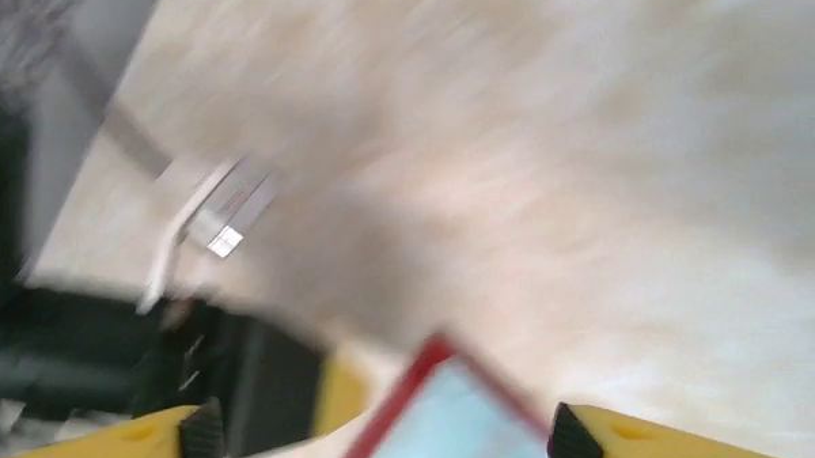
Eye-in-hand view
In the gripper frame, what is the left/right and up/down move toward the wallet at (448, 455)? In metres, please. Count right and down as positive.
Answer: +0.031, +0.128
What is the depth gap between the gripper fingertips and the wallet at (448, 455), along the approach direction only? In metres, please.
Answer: 0.107
